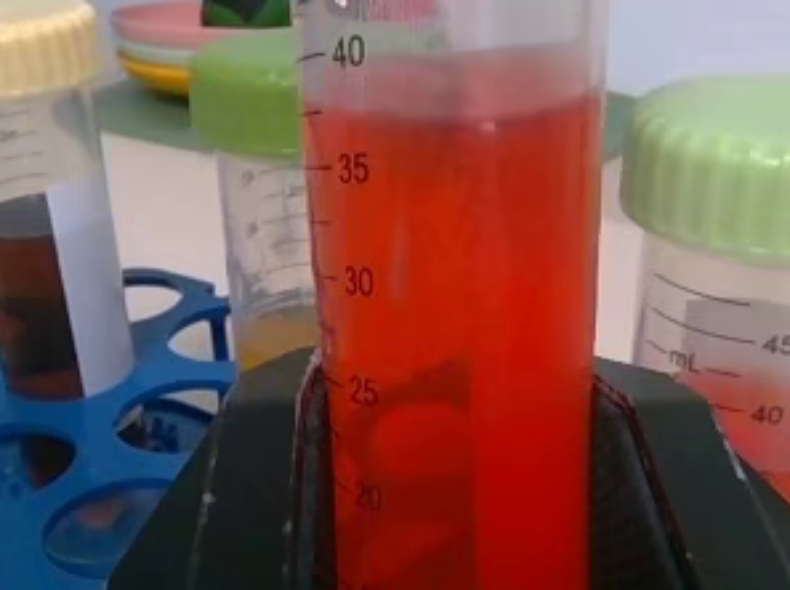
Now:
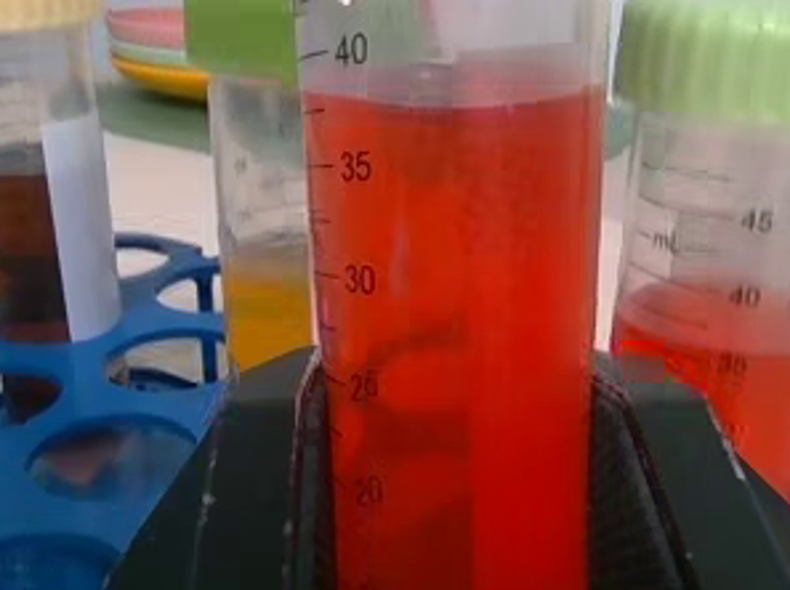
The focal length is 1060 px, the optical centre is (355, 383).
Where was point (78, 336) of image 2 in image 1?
[91, 390]
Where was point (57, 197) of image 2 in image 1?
[65, 257]
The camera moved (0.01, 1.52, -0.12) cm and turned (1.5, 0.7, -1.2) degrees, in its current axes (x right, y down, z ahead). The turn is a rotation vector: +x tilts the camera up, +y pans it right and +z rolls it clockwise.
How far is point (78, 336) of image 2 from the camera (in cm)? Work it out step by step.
Same point in image 1: (91, 390)
Lens distortion: small
Without the rotation = (91, 390) rotated by (-1.5, -0.7, 1.2) degrees = (77, 412)
Shift in y = 412 − 336 = 76 px
Pixels from centre = 412 − 383 = 29 px
Depth = (focal length × move down − pixels from centre × move ahead) ÷ shift = (1060 × 1.52 − 29 × (-0.12)) ÷ 76 = (1611.2 − (-3.48)) ÷ 76 = 1614.68 ÷ 76 = 21.2 cm
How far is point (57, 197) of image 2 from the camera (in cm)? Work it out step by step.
Same point in image 1: (65, 257)
Lens distortion: small
Without the rotation = (65, 257) rotated by (-1.5, -0.7, 1.2) degrees = (54, 279)
Shift in y = 279 − 197 = 82 px
Pixels from centre = 279 − 383 = -104 px
Depth = (focal length × move down − pixels from centre × move ahead) ÷ shift = (1060 × 1.52 − (-104) × (-0.12)) ÷ 82 = (1611.2 − 12.48) ÷ 82 = 1598.72 ÷ 82 = 19.5 cm
